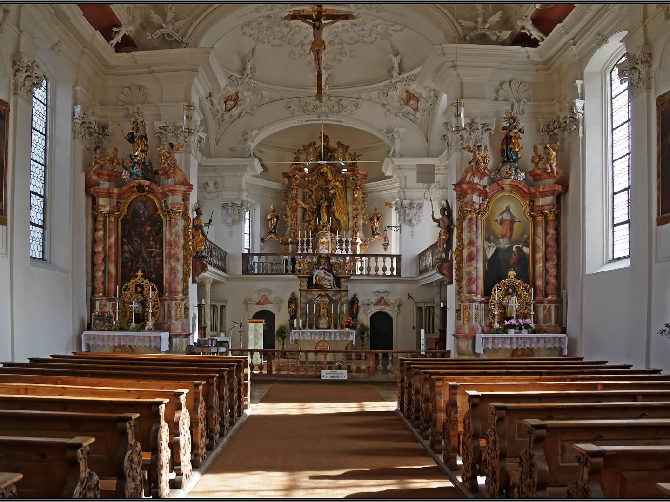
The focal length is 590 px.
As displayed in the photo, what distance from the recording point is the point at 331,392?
12.1 metres

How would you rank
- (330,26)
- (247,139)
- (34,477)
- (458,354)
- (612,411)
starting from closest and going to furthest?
(34,477) → (612,411) → (458,354) → (330,26) → (247,139)

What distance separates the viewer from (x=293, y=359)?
1508 centimetres

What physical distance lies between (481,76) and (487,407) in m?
10.2

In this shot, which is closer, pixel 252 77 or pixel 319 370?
pixel 319 370

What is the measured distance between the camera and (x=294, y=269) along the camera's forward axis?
72.7ft

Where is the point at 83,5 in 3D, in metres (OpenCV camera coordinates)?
(-5.49, -5.35, 12.89)

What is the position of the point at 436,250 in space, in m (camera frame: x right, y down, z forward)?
(3.33, -0.01, 19.41)

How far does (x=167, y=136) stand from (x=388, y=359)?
7530 millimetres

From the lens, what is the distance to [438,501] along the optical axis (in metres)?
4.42

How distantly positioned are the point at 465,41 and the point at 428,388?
378 inches

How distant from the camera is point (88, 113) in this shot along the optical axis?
13822 millimetres

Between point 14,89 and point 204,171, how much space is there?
38.5ft

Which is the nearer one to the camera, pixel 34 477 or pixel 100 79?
pixel 34 477

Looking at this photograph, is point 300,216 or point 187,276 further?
point 300,216

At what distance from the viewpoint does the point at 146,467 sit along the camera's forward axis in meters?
5.06

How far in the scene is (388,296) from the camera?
71.2 ft

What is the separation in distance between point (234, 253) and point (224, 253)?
0.49 metres

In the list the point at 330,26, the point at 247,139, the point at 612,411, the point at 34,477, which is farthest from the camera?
the point at 247,139

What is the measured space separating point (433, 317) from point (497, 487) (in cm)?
1670

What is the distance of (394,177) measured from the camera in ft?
73.4

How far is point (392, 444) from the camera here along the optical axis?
24.3 ft

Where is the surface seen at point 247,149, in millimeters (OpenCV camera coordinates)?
(-3217, -3733, 21836)
